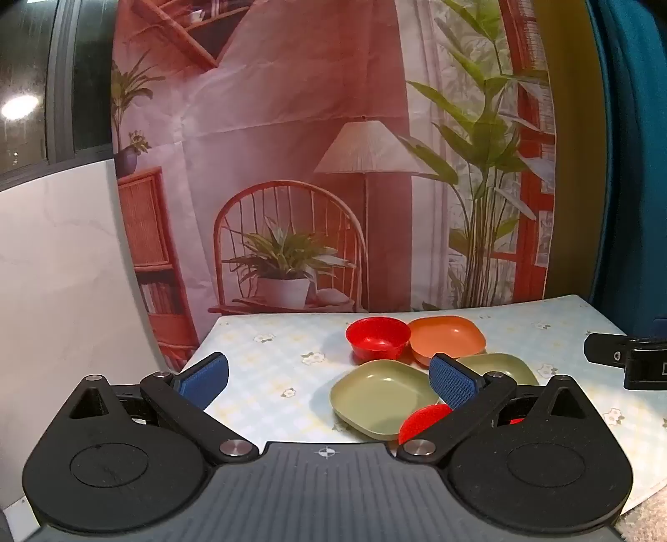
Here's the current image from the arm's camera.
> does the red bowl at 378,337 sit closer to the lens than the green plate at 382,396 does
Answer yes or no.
no
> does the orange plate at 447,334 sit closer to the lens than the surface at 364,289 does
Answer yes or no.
yes
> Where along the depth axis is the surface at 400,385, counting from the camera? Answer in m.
Around 0.464 m.
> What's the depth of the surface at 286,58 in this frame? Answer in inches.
I'd estimate 22.1 in.
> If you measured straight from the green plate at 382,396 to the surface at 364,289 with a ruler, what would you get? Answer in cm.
Best guess: 36.3 cm.
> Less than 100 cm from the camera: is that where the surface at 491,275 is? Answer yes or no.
yes
